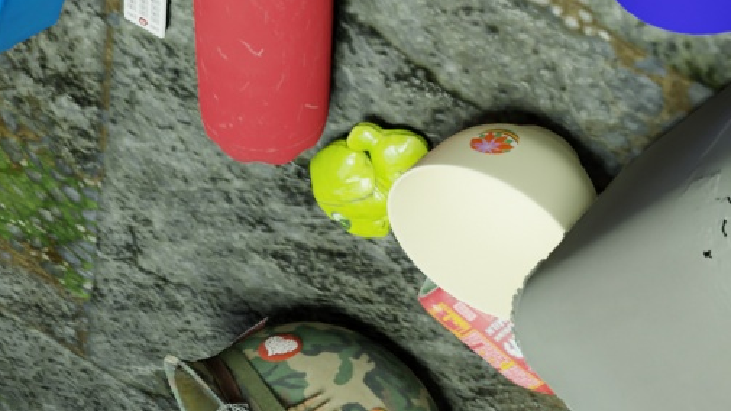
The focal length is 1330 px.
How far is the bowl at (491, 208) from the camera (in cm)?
72.1
